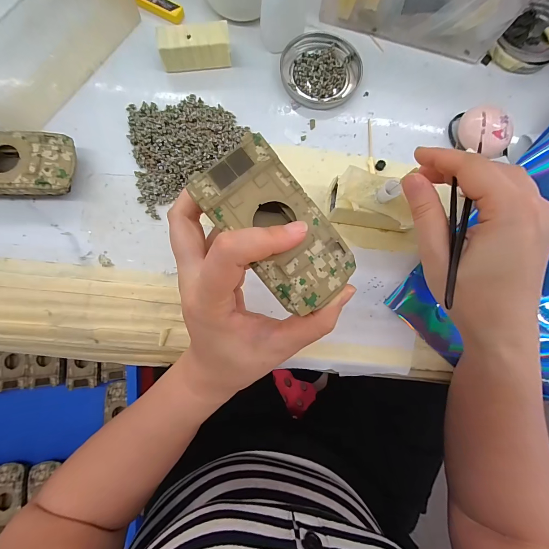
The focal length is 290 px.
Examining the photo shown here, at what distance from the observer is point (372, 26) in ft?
0.97

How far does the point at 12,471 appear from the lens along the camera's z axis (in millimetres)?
456

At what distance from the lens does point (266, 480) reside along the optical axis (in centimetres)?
28.6

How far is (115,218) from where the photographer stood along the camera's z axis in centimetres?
25.2

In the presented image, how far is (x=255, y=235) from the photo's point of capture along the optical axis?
0.14 meters

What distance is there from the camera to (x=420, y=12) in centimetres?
27.4

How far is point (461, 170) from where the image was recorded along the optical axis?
182mm

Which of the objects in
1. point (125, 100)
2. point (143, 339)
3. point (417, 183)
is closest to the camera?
point (417, 183)

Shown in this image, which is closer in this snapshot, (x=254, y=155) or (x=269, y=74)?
(x=254, y=155)

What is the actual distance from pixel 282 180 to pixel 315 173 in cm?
12.6

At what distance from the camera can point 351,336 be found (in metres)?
0.24

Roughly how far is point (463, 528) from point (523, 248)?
0.864ft

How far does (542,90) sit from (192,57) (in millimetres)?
355

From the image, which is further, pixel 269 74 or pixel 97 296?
pixel 269 74

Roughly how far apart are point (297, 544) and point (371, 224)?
25.2cm

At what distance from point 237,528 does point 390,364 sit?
0.17 meters

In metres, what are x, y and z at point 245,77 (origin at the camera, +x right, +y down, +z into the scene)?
(-0.028, -0.192, 0.279)

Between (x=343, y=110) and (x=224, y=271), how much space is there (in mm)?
236

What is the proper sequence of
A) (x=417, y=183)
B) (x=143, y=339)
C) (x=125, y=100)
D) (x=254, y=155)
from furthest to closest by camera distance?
(x=125, y=100)
(x=143, y=339)
(x=417, y=183)
(x=254, y=155)

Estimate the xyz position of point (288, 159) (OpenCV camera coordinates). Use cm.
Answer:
(1.3, -10.9, 27.0)

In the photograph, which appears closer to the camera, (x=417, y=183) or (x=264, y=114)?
(x=417, y=183)

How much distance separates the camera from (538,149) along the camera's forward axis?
0.27m

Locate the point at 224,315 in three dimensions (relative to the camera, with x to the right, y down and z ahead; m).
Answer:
(-0.028, 0.023, 0.157)
